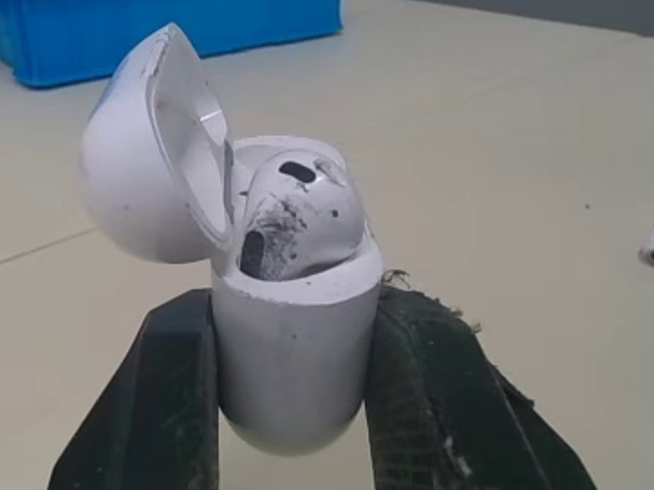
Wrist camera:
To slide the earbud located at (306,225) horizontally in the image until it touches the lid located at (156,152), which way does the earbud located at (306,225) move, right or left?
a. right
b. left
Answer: b
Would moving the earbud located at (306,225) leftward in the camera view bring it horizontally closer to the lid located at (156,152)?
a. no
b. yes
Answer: b
